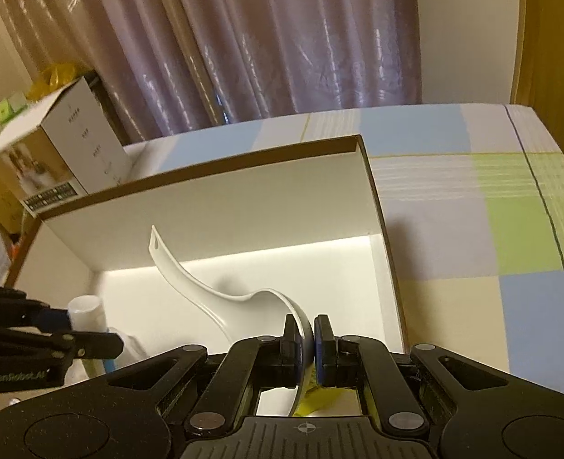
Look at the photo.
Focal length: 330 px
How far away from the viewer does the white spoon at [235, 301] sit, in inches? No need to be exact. 6 in
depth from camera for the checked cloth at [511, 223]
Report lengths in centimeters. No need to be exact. 28 cm
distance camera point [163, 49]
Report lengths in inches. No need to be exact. 46 in
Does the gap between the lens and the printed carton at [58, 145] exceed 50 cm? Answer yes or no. No
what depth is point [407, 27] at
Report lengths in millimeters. 1038 mm
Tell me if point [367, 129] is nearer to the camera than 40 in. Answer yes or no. Yes
